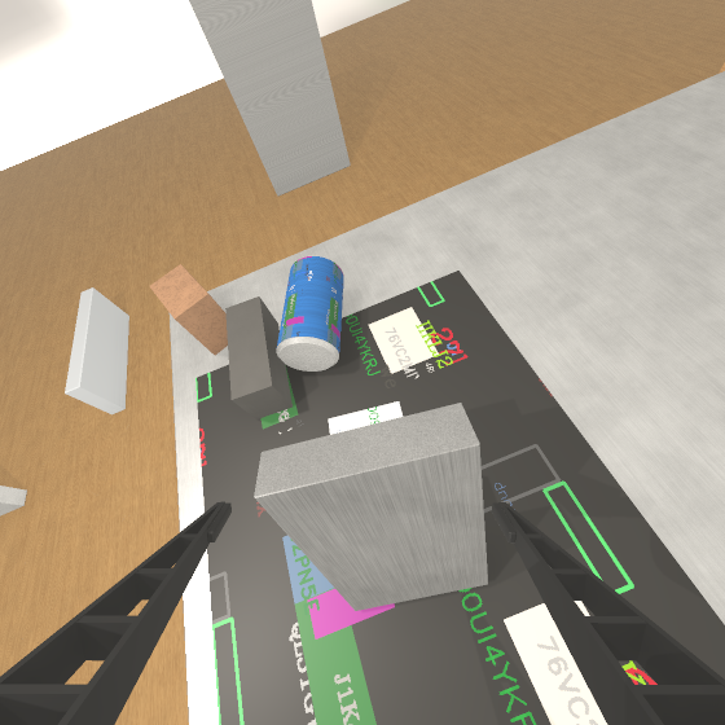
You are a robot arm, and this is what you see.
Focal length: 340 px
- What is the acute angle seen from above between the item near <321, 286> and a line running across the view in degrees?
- approx. 89 degrees
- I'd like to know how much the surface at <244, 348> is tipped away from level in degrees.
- approx. 0 degrees
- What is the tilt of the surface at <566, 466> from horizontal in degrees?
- approx. 0 degrees
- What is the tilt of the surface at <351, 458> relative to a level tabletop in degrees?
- approx. 19 degrees
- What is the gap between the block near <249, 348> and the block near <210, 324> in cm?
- approx. 1.0 centimetres
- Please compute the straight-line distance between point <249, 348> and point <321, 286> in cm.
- approx. 10.2 centimetres
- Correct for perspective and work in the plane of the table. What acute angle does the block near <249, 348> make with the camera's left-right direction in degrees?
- approx. 74 degrees
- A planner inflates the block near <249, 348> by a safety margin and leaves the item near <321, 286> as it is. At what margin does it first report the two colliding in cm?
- approx. 0.5 centimetres
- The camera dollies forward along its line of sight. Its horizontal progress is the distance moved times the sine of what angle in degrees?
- approx. 33 degrees
